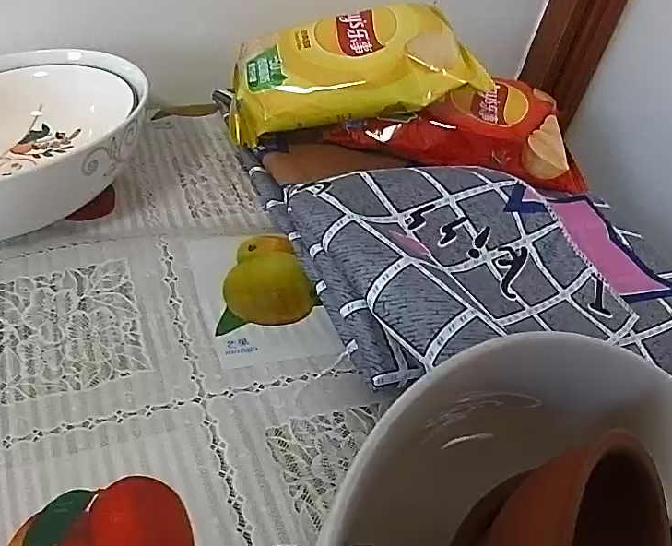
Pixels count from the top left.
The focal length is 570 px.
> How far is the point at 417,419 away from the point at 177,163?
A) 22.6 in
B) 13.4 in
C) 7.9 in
B
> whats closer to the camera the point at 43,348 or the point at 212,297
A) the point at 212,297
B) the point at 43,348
B
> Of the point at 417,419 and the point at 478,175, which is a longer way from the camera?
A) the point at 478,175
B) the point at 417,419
A
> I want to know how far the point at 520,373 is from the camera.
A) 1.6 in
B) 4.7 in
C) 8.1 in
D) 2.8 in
B
